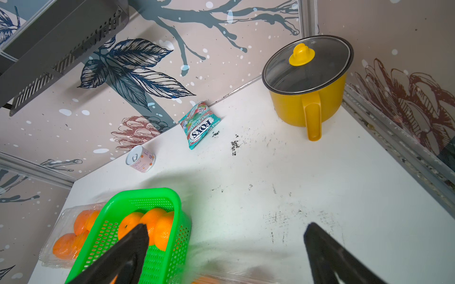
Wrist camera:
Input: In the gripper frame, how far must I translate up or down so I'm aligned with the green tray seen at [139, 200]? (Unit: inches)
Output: 8.9 down
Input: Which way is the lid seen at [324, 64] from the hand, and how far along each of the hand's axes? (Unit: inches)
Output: 7.3 right / 2.9 up / 10.7 forward
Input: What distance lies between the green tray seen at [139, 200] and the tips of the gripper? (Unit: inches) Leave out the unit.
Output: 15.7
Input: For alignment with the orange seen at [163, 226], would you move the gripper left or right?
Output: left
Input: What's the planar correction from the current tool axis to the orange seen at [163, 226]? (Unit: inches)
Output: 5.3 left / 8.4 down
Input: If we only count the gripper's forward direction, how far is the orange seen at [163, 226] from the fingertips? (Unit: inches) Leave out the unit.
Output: 6.4
